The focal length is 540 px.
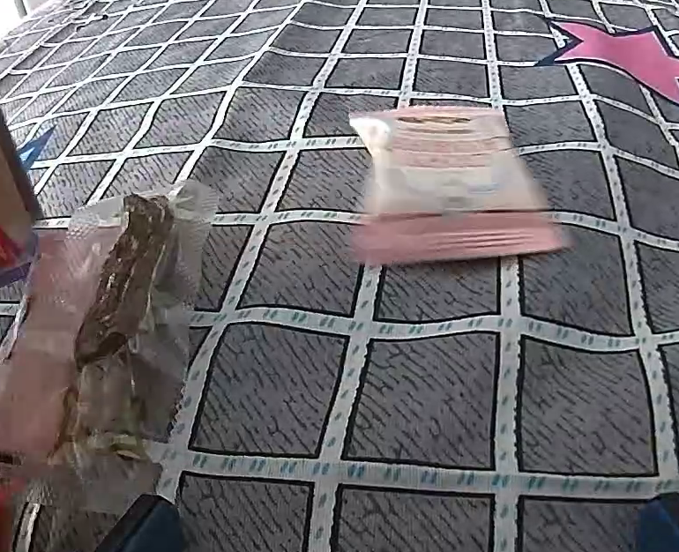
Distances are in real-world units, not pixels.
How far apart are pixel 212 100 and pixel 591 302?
0.186m

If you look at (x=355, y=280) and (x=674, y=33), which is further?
(x=674, y=33)

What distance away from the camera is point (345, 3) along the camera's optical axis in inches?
12.53

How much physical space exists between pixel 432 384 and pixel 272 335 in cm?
4.4

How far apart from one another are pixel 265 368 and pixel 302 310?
1.9cm

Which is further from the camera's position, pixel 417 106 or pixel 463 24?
pixel 463 24

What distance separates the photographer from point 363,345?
13.6 centimetres

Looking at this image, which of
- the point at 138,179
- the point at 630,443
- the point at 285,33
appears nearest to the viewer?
the point at 630,443

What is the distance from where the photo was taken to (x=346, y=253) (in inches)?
6.21

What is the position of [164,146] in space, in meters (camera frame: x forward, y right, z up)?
(0.220, -0.075, 0.056)

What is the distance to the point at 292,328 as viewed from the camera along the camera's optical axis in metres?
0.142

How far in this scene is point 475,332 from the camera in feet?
0.437

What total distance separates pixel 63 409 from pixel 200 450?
3.6 cm

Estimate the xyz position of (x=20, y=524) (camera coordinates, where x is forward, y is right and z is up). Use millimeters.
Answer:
(115, -87, -61)

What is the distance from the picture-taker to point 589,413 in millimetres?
116

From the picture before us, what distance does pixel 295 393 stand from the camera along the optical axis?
0.130m

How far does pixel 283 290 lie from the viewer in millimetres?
151

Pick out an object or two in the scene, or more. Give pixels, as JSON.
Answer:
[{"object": "pink snack packet", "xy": [451, 182]}]
